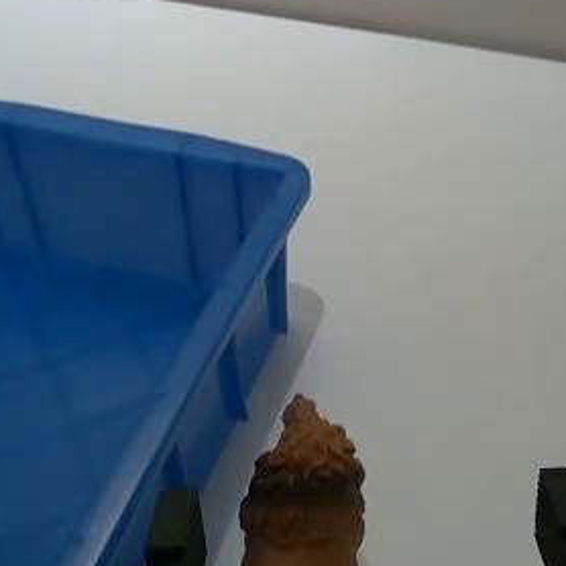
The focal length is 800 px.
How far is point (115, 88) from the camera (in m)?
0.472
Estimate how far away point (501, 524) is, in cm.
27.4
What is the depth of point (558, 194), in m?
0.410
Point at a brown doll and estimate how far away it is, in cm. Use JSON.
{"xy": [302, 507], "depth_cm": 20.7}
